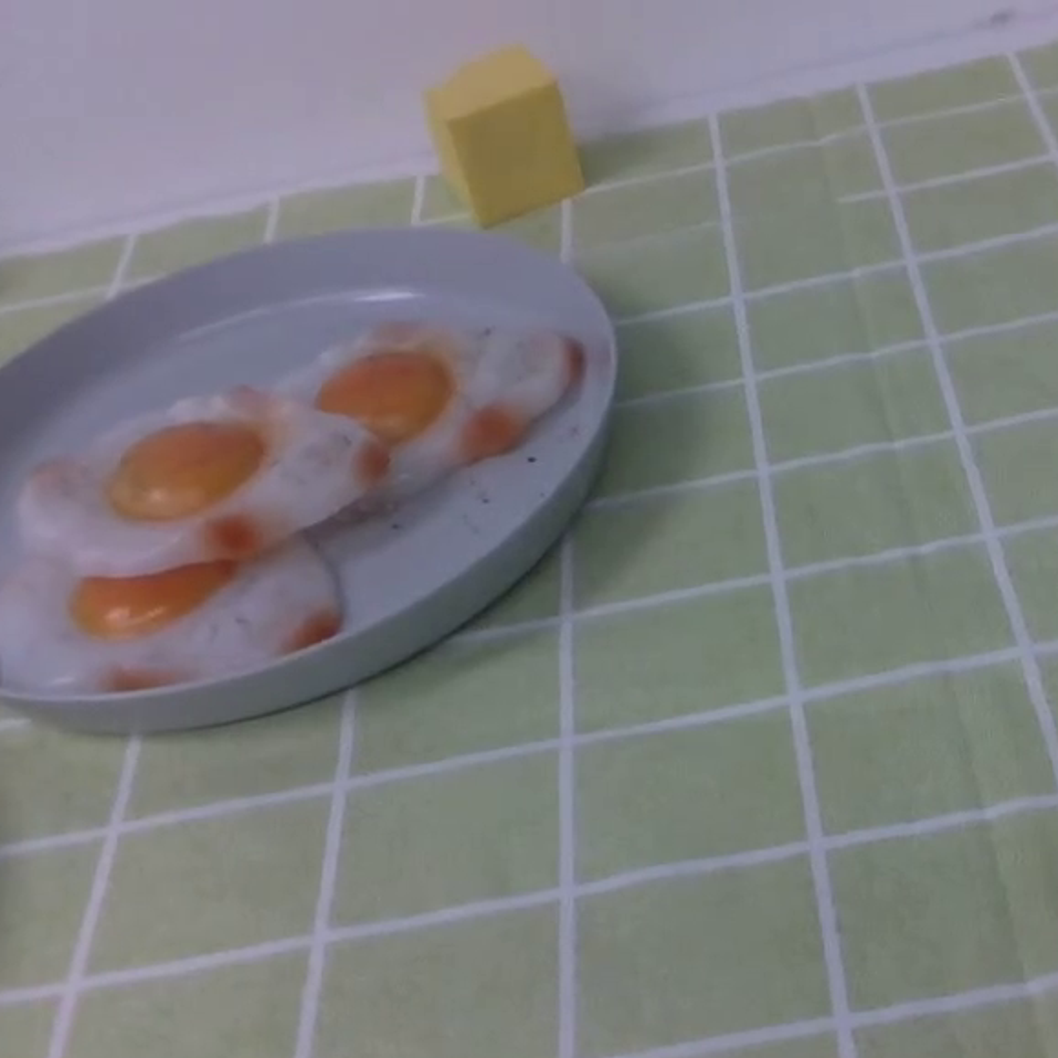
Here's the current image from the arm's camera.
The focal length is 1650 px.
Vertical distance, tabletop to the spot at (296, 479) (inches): 0.9
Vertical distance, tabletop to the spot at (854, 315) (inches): 0.0
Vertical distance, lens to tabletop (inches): 9.2
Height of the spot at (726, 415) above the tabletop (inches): 0.0
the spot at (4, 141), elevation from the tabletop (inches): 1.3
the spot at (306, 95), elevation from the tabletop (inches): 1.1
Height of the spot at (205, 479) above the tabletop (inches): 0.8
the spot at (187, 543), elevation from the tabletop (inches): 0.8
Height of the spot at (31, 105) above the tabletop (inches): 1.7
